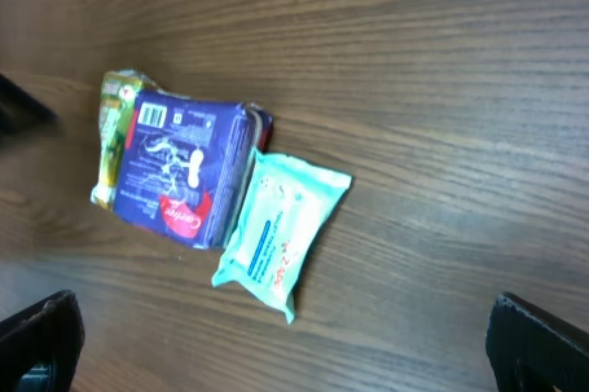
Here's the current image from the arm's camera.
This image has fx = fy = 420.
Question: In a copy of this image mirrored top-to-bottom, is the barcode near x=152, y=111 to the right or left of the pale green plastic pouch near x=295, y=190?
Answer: left

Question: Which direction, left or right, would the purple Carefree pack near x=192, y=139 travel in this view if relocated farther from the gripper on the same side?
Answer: left

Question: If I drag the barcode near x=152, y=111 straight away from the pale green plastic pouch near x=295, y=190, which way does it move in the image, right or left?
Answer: left

